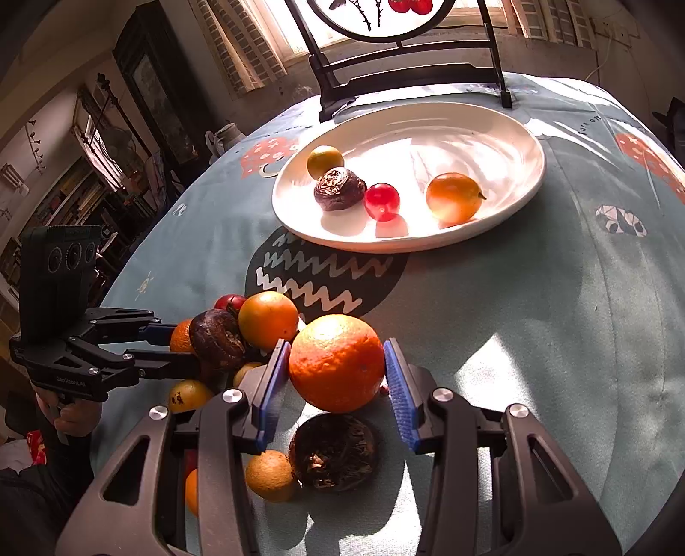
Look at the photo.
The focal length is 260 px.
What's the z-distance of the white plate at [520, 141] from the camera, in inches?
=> 7.0
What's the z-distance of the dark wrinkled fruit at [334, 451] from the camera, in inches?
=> 3.8
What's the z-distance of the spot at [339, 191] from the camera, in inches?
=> 8.1
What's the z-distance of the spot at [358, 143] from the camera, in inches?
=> 11.6
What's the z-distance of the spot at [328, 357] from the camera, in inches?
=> 3.9
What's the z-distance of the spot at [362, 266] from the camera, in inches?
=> 7.2
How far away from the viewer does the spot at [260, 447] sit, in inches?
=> 2.5
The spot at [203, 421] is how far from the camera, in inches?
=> 2.4
